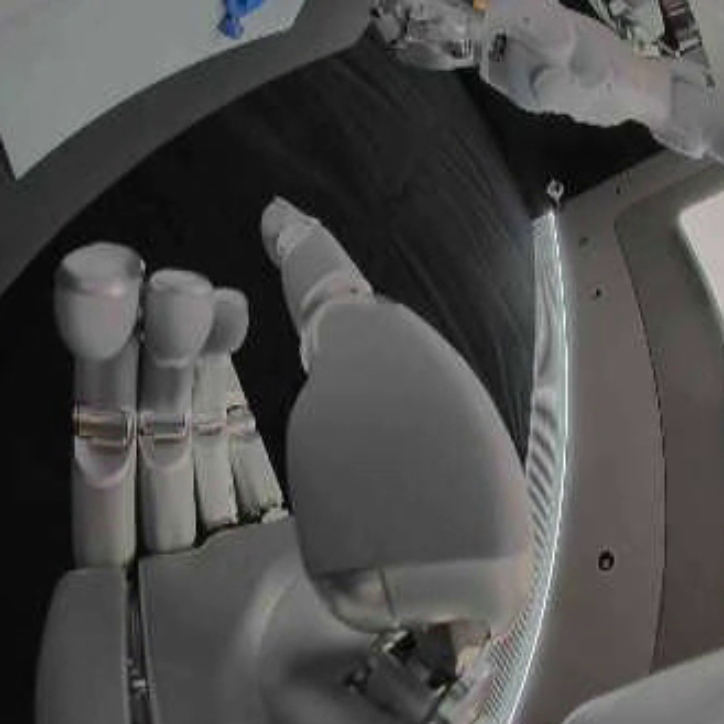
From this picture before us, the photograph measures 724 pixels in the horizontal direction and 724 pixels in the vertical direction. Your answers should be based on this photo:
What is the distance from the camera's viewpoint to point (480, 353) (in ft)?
3.804

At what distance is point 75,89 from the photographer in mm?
103

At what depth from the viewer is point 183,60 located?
7.47 inches

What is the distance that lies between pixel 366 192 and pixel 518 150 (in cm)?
246.4

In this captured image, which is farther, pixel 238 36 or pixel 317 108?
pixel 317 108

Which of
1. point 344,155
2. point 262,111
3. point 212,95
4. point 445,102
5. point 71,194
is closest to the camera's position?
point 71,194

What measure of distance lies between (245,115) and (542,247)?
8.241ft

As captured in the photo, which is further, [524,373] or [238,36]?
[524,373]

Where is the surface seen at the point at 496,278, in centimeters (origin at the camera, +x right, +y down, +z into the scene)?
(70.4, -33.2, 146.6)

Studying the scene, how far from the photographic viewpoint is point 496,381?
1.208 m

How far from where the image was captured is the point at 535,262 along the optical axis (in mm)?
2214

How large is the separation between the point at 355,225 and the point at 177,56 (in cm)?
67.6

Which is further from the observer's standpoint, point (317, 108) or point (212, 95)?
point (317, 108)

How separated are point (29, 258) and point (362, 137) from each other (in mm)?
1049

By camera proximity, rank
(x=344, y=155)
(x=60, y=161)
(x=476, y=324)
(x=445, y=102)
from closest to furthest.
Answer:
1. (x=60, y=161)
2. (x=344, y=155)
3. (x=476, y=324)
4. (x=445, y=102)

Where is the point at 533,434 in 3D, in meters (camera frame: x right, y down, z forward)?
(0.879, 0.291, 1.398)

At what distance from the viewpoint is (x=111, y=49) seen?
10.9cm

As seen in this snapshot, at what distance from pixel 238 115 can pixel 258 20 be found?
496 millimetres

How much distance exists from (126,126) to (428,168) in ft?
4.234

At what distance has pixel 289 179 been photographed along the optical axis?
0.704 m

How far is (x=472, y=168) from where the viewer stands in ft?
5.468

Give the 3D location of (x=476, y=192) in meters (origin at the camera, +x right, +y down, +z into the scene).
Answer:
(0.698, -0.768, 1.597)

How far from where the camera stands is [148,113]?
20.6 cm
